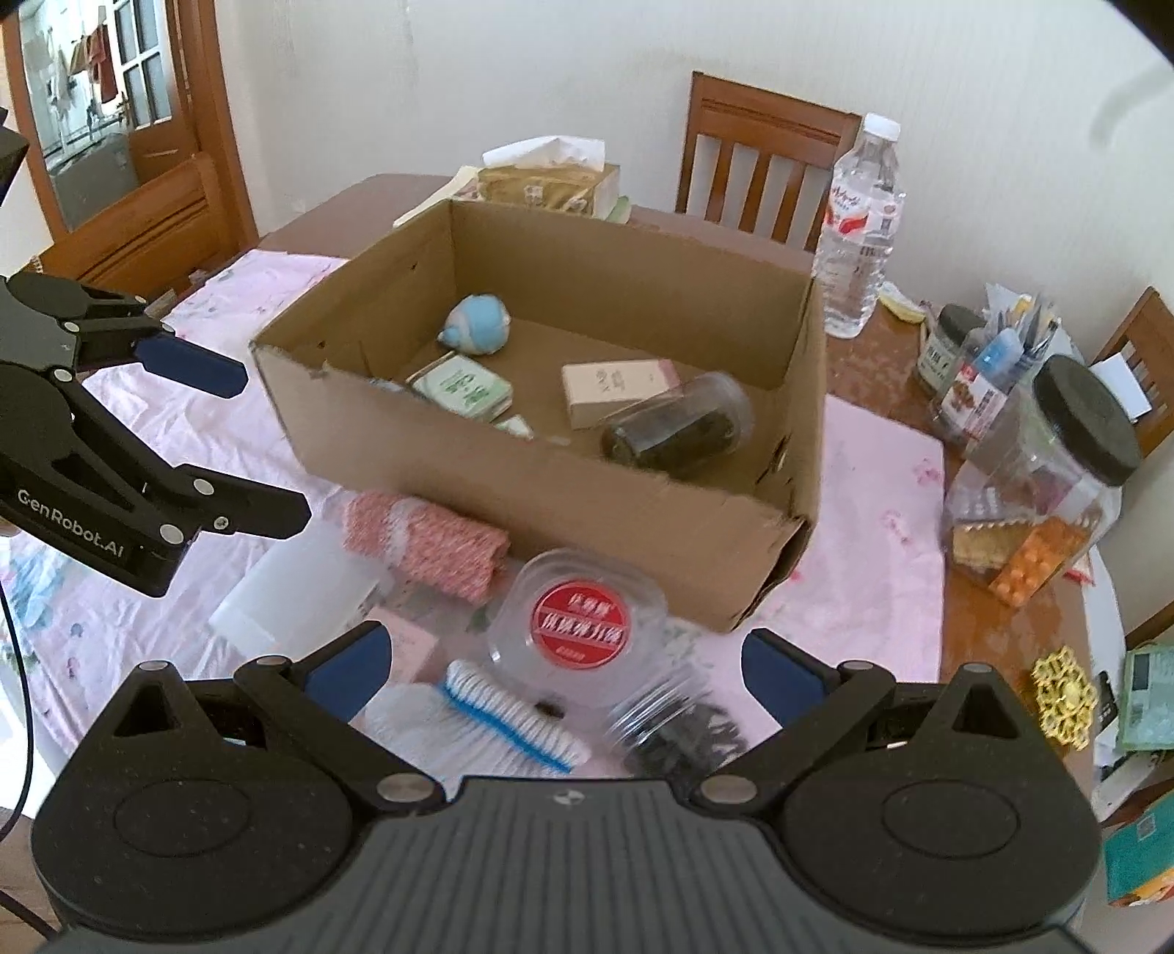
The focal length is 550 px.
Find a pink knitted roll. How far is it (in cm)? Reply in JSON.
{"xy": [438, 548], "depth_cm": 24.3}
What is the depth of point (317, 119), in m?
1.346
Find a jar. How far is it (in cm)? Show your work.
Position in the image: (698, 422)
Endpoints: (661, 394), (695, 468)
Size in the image = √((695 - 661)² + (468 - 394)²) = 81 px
Actual size ≈ 4.8 cm
Depth = focal length · actual size / size in the image = 550 · 4.8 / 81 = 32.6 cm
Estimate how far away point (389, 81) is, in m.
1.184
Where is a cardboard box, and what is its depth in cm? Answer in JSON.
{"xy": [588, 289], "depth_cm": 39.5}
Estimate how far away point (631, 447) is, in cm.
29.6
